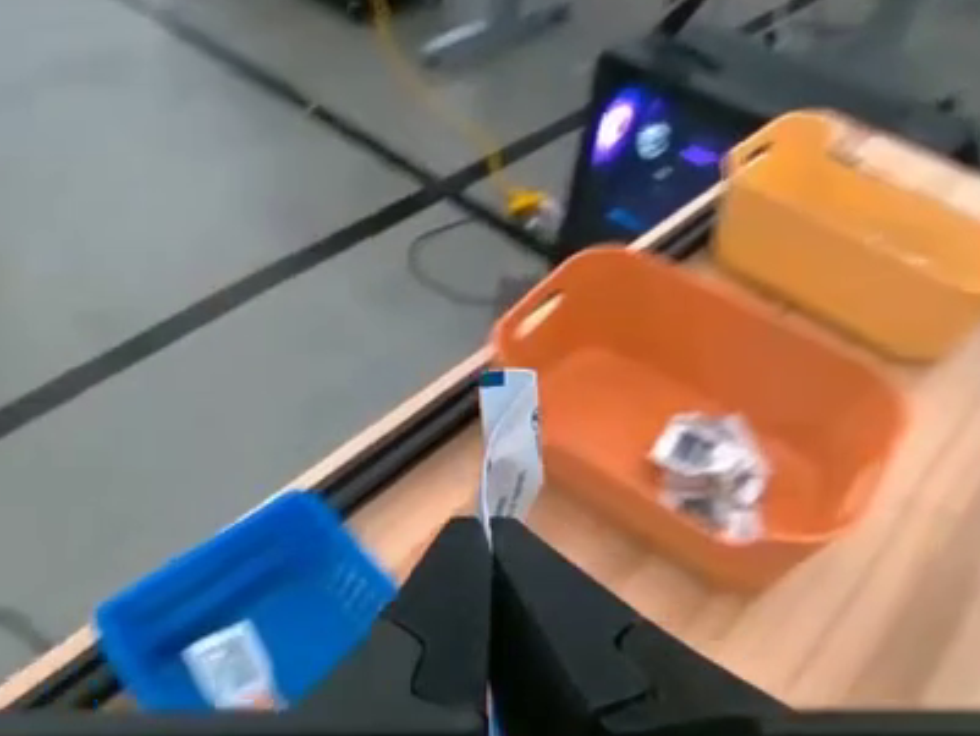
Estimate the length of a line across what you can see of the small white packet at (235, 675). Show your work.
Physical size ≈ 3.4 cm
Edges: (200, 691), (269, 660)
Size in the image = √((269 - 200)² + (691 - 660)²) = 76 px
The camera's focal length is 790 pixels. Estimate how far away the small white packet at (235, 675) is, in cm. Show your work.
Depth = focal length × physical size / size in the image = 790 × 3.4 / 76 = 35.3 cm
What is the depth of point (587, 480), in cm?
42.9
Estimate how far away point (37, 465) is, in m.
1.462
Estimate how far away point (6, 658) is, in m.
1.223
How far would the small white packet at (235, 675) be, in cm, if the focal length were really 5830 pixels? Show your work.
Depth = focal length × physical size / size in the image = 5830 × 3.4 / 76 = 260.8 cm
